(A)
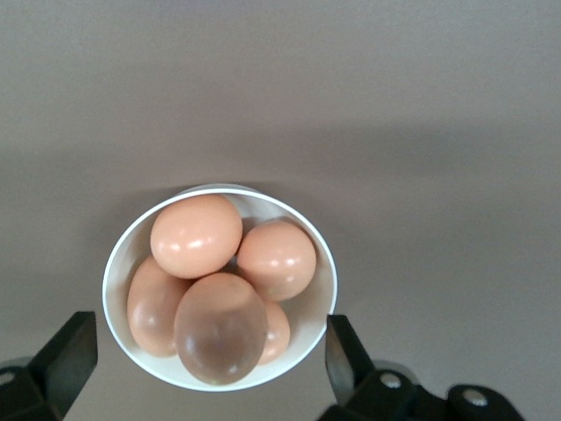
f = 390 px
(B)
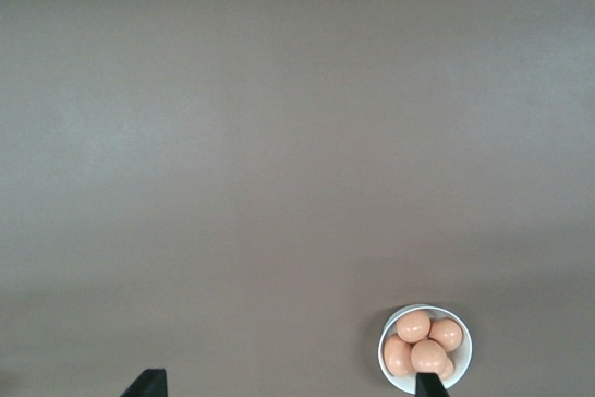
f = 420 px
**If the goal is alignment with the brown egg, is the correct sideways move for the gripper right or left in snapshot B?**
right

